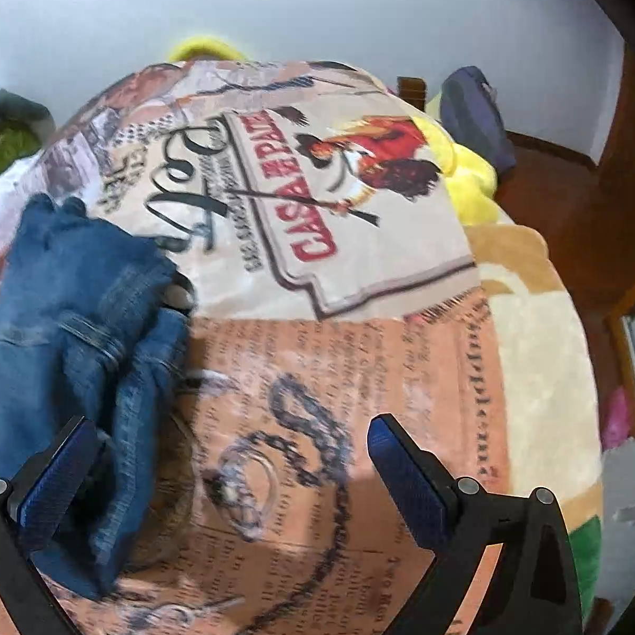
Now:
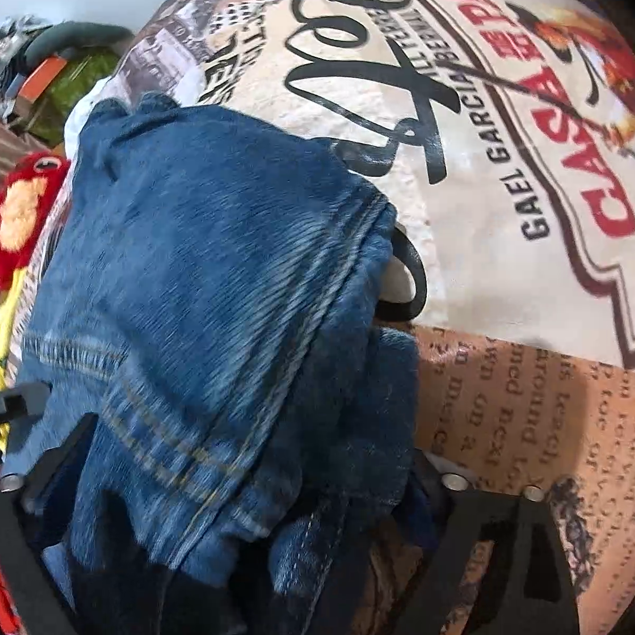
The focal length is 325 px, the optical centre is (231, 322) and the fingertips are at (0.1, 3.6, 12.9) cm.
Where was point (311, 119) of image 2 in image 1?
[154, 225]
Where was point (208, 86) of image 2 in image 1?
[104, 193]
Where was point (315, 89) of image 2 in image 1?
[159, 208]
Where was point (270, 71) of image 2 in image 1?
[140, 194]
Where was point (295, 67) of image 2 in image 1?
[152, 194]
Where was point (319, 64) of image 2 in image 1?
[164, 194]
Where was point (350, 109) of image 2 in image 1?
[173, 219]
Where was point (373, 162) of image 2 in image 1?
[178, 246]
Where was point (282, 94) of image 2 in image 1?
[142, 210]
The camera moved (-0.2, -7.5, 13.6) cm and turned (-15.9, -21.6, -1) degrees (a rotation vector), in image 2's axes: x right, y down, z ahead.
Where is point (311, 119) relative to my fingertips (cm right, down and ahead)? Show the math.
Same point in image 1: (154, 225)
Lens distortion: too large to triangulate
Depth by eye ≈ 12.9 cm
Right of the camera ≈ 3.8 cm
Down from the camera ≈ -9.6 cm
From the fingertips = (right, down, depth) - fingertips = (3.8, -9.6, 12.9) - (0.1, 3.6, 12.9) = (3.7, -13.2, 0.0) cm
Between the fingers? no
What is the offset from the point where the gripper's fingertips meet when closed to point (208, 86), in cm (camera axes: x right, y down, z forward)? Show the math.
Same point in image 1: (104, 193)
Lens distortion: too large to triangulate
Depth by eye ≈ 21.8 cm
Right of the camera ≈ -2.0 cm
Down from the camera ≈ -19.8 cm
From the fingertips = (right, down, depth) - fingertips = (-2.0, -19.8, 21.8) - (0.1, 3.6, 12.9) = (-2.1, -23.4, 8.9) cm
Between the fingers? no
